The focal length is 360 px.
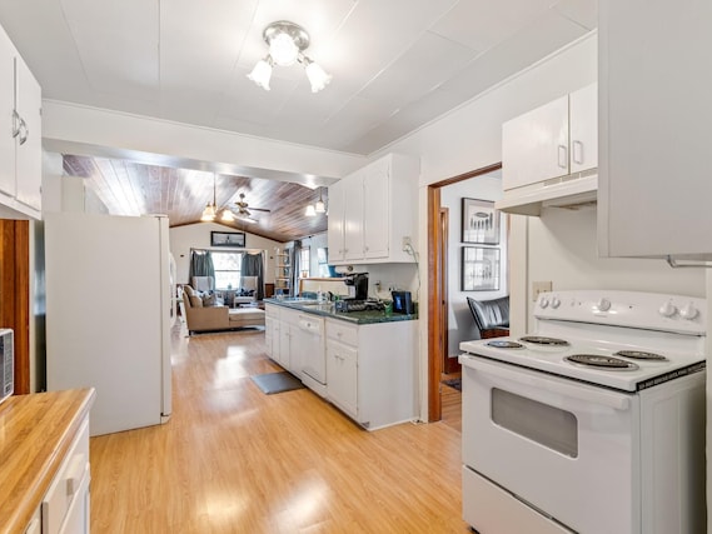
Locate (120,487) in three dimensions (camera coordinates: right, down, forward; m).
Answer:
(-1.33, 1.25, 2.07)

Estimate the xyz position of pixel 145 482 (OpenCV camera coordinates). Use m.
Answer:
(-1.22, 1.25, 2.13)

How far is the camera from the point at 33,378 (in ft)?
8.38

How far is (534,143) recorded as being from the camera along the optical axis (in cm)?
172

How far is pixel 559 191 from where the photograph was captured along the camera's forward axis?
60.5 inches

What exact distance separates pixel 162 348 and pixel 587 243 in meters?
3.04

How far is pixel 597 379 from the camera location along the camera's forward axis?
1147mm

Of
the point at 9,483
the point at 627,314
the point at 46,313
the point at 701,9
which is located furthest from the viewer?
the point at 46,313

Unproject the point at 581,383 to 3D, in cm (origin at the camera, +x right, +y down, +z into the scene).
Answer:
(75, 39, 120)

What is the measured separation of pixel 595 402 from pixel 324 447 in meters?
1.90

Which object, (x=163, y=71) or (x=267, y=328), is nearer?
(x=163, y=71)

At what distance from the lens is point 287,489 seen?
2054mm

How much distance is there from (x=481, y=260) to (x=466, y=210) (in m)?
0.65

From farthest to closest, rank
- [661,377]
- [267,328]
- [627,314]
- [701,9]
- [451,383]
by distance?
1. [267,328]
2. [451,383]
3. [627,314]
4. [661,377]
5. [701,9]

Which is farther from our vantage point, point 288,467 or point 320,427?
point 320,427

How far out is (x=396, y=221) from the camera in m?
2.99

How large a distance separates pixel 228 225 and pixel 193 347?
6584mm

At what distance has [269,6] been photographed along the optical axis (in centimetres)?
164

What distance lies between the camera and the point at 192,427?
2875 mm

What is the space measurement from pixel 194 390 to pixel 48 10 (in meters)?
3.22

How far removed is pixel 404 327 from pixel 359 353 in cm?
45

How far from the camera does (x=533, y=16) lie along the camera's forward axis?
5.53 feet

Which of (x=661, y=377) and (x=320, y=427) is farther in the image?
(x=320, y=427)
